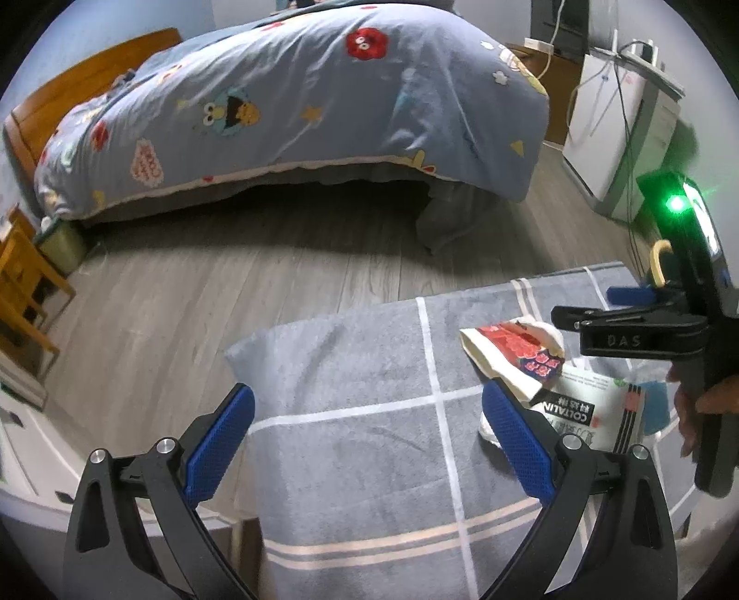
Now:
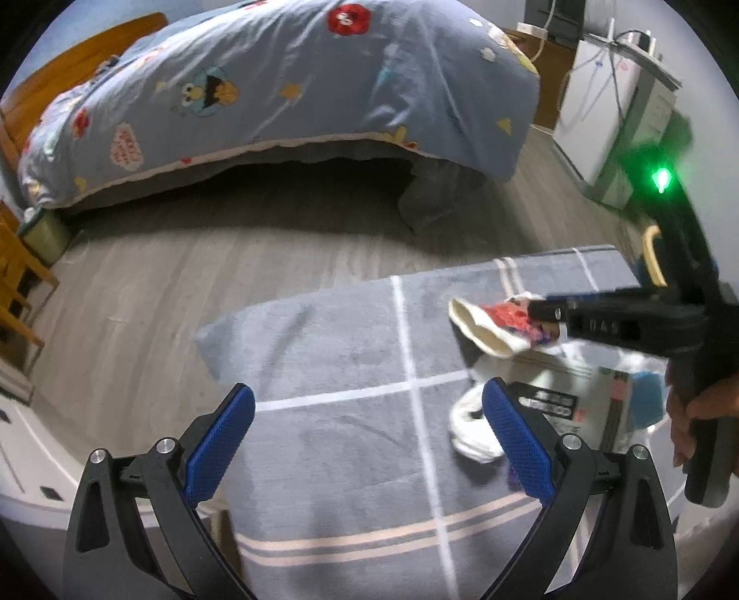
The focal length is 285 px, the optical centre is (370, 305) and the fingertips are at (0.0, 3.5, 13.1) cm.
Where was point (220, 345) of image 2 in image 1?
[252, 362]
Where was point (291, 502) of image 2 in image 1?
[323, 508]
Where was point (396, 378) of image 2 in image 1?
[421, 392]
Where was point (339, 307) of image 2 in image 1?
[367, 327]
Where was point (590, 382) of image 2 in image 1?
[605, 392]
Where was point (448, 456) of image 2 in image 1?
[471, 462]
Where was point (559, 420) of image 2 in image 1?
[576, 425]
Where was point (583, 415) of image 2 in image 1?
[598, 421]
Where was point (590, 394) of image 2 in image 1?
[605, 403]
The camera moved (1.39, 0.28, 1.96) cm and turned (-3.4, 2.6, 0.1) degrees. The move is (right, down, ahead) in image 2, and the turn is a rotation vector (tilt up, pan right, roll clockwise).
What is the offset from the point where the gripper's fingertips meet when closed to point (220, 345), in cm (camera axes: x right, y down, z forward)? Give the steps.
Match in image 1: (252, 362)
Lens distortion: too large to triangulate
Depth ~ 24.2 cm
Right of the camera ~ -14.2 cm
Down from the camera ~ 3.9 cm
From the fingertips = (right, down, depth) - fingertips = (-14.2, 3.9, 24.2) - (0.0, 3.5, 13.1) = (-14.2, 0.4, 11.1) cm
Would the fingertips close on that exact spot? no
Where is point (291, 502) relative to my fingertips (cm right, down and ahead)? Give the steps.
Match in image 1: (323, 508)
Lens distortion: too large to triangulate
Depth ~ 17.0 cm
Right of the camera ~ -5.9 cm
Down from the camera ~ 14.8 cm
From the fingertips = (right, down, depth) - fingertips = (-5.9, 14.8, 17.0) - (0.0, 3.5, 13.1) = (-5.9, 11.3, 3.9) cm
Would the fingertips close on that exact spot? no
